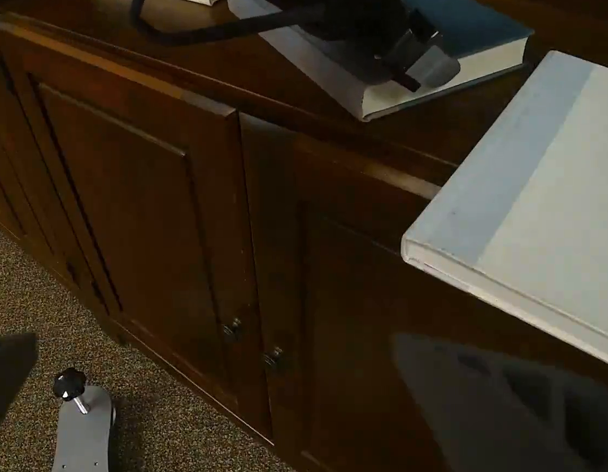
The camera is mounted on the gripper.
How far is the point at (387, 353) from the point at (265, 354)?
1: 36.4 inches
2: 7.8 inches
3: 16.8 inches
2: 7.8 inches

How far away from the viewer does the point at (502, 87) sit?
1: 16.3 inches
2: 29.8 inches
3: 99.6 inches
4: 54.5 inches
1: 16.3 inches

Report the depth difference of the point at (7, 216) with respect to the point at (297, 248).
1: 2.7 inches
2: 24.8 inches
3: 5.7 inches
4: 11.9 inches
2: 24.8 inches

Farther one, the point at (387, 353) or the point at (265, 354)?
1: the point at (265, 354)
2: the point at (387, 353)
1: the point at (265, 354)

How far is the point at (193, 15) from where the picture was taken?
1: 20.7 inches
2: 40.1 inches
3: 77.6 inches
1: 20.7 inches

